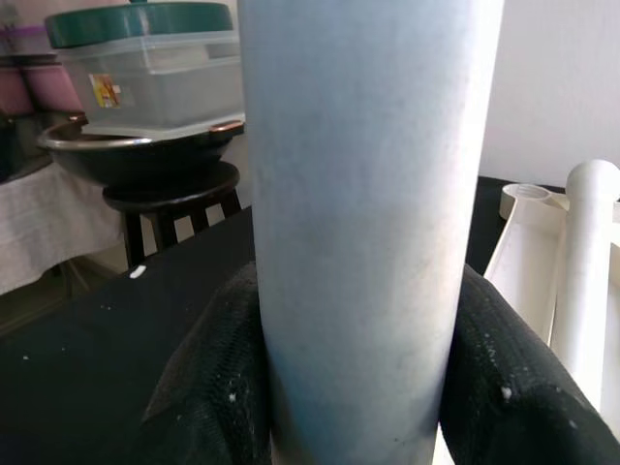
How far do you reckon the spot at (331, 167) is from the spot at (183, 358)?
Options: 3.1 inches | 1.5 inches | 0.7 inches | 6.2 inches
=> 1.5 inches
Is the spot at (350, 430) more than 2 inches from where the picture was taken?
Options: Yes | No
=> Yes
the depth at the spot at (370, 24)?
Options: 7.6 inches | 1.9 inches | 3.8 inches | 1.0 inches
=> 1.9 inches
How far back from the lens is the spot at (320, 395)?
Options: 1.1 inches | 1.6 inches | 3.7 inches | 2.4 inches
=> 2.4 inches
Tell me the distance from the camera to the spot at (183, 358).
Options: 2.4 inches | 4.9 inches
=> 2.4 inches
